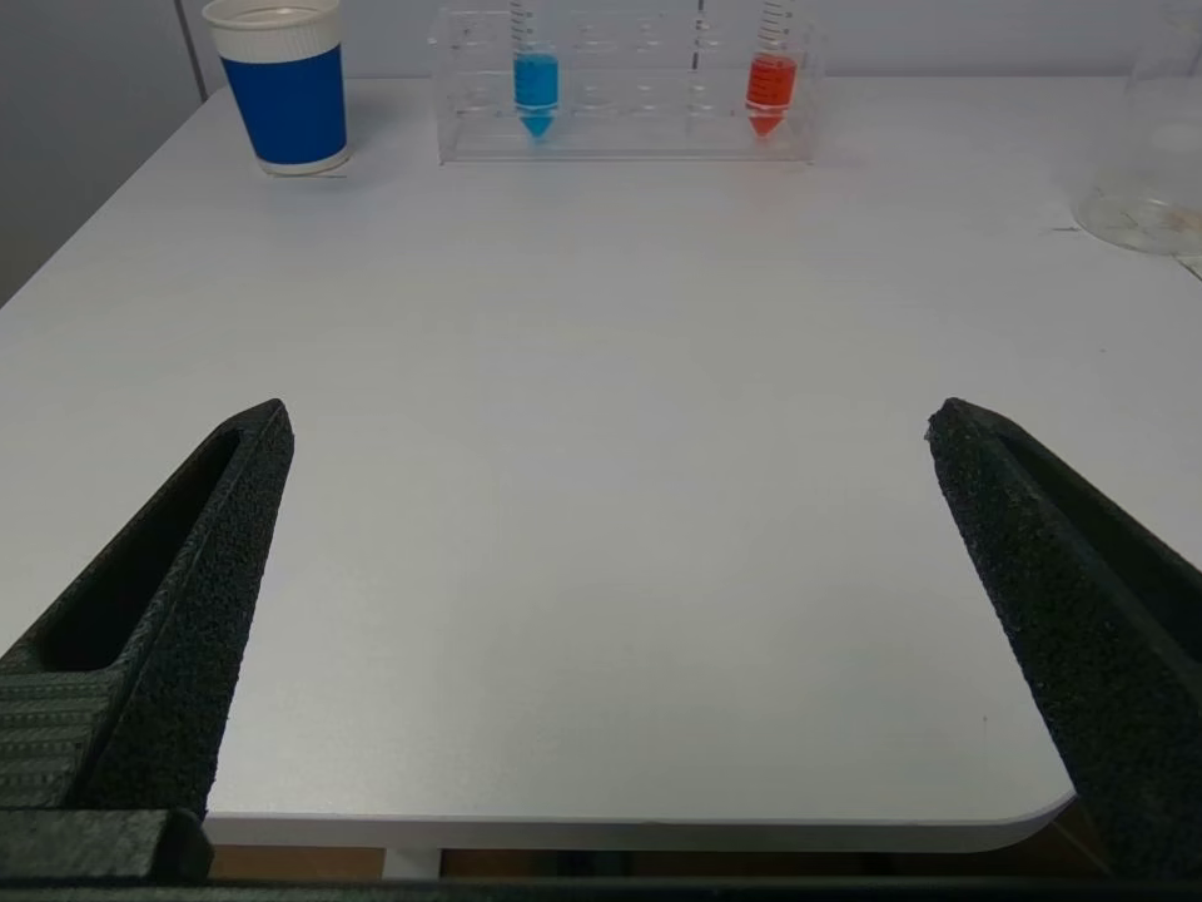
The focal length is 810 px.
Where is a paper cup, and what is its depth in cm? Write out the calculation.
Position in the image: (287, 67)
Edges: (233, 89), (342, 82)
Size in the image = sqrt((342 - 233)**2 + (89 - 82)**2) = 109 px
True size ~ 6.4 cm
Distance = focal length * true size / size in the image = 810 * 6.4 / 109 = 47.6 cm
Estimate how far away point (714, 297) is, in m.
0.40
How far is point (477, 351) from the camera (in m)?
0.37
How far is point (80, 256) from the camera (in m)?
0.44
